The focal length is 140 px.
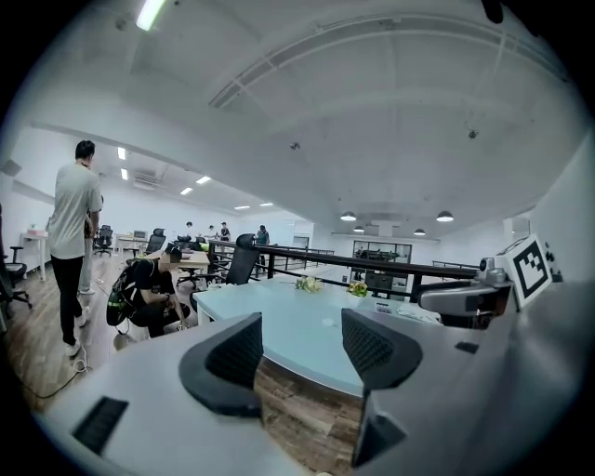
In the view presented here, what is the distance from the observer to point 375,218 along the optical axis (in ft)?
19.040

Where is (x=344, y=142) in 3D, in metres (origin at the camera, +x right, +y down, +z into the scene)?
(0.945, -2.108, 2.560)

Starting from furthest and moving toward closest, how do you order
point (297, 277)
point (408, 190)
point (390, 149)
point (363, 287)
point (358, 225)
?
point (358, 225)
point (408, 190)
point (390, 149)
point (297, 277)
point (363, 287)

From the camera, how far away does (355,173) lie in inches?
136.99

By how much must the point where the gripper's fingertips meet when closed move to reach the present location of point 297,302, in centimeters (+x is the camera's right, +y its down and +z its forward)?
(-2.5, 28.9, 63.6)

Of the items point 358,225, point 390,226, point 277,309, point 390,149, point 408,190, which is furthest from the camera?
point 358,225

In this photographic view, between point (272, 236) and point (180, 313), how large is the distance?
474.7 centimetres

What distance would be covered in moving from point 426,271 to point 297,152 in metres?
3.305

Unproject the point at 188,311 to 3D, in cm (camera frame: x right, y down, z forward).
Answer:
(-121.7, 77.0, 119.6)

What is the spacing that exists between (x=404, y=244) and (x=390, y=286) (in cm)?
216.7

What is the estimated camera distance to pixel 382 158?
2.750m

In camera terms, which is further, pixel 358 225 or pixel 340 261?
pixel 358 225

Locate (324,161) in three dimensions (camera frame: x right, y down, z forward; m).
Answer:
(0.619, -2.001, 3.194)

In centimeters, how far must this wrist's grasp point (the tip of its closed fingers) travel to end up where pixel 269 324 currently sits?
48.1

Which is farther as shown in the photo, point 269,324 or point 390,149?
point 390,149

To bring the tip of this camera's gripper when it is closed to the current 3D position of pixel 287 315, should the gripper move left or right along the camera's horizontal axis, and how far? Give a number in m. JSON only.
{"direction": "left", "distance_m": 0.063}

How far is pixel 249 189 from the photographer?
9.308ft

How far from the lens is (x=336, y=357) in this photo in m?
0.339

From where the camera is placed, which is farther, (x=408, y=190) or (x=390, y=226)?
(x=390, y=226)

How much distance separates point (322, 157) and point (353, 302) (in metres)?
3.353

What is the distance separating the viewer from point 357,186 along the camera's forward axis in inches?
159.42

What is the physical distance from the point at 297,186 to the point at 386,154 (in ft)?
7.984

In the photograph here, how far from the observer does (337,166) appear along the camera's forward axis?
3358mm

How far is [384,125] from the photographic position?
1.923 m

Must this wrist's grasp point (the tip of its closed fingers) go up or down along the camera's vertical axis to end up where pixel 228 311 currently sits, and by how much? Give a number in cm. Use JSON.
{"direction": "down", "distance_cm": 25.2}

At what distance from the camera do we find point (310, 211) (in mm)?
4856

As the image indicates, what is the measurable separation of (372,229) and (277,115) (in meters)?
5.870
